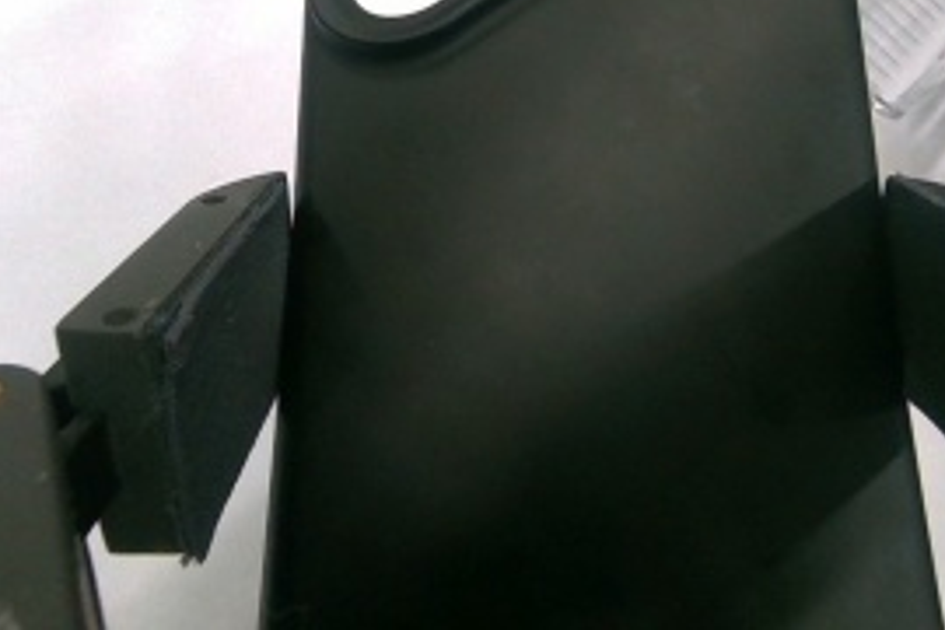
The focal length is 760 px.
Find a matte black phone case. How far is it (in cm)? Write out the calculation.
Pixel: (593, 432)
Edge pixels: (299, 210), (880, 210)
Apparent size = 880 - 299 = 581 px
Actual size ≈ 7.2 cm
Distance = focal length * actual size / apparent size = 760 * 7.2 / 581 = 9.4 cm
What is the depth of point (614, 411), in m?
0.088
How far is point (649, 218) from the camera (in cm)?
9.3
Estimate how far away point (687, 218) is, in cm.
9.2
